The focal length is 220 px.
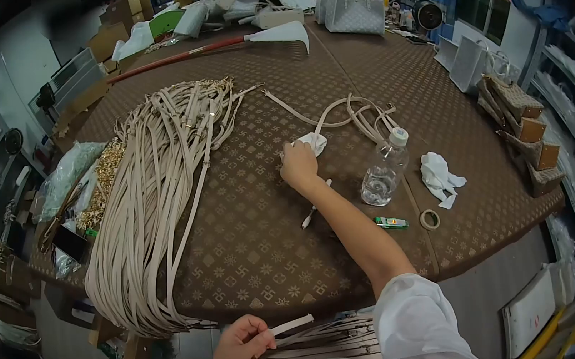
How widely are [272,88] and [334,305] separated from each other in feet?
2.23

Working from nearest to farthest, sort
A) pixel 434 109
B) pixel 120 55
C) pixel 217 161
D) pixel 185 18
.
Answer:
pixel 217 161
pixel 434 109
pixel 185 18
pixel 120 55

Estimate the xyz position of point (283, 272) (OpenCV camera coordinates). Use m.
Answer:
(-0.007, 0.171, 0.380)

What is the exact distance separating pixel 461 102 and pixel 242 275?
41.18 inches

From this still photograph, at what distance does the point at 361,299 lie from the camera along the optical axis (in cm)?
33.6

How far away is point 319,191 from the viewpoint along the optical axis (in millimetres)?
382

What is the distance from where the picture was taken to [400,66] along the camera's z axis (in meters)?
0.85

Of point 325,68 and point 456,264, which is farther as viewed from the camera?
point 325,68

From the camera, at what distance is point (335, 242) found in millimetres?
405

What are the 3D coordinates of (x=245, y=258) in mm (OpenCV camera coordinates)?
(-83, 153, 403)

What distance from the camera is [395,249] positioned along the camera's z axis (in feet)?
0.90

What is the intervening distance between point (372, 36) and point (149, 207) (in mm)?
1506

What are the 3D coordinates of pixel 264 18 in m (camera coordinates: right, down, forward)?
(-0.142, -1.021, 1.104)

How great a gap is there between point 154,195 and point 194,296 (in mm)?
259

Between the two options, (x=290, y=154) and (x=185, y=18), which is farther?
(x=185, y=18)

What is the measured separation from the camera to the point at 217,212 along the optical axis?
464 millimetres

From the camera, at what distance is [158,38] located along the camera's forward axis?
1368 millimetres

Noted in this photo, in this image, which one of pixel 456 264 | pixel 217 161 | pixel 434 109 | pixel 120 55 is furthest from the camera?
pixel 120 55

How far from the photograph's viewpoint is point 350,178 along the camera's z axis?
1.612 ft

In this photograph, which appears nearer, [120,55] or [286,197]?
[286,197]

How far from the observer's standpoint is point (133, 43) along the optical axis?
1385 millimetres

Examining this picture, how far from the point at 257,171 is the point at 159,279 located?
34.0cm

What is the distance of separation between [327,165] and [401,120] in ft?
1.05
